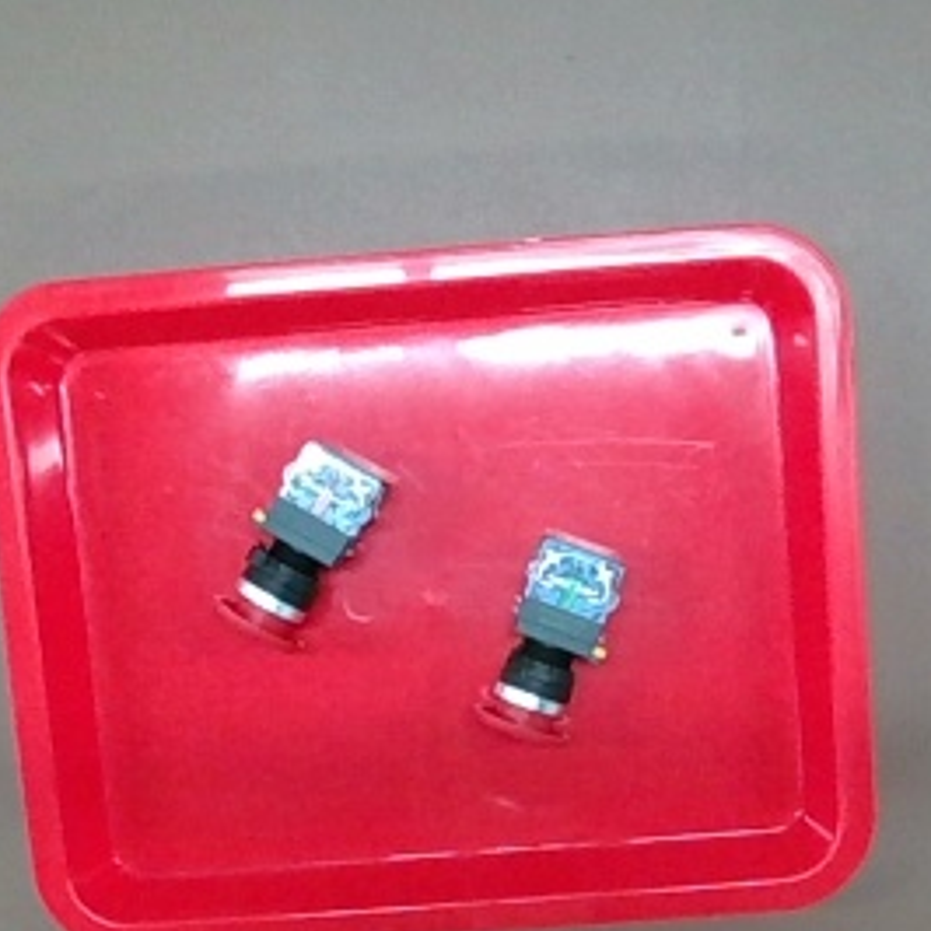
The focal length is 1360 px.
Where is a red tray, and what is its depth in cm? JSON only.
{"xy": [635, 393], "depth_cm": 53.7}
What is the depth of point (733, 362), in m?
0.535
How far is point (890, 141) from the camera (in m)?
0.525
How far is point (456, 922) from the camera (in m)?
0.534
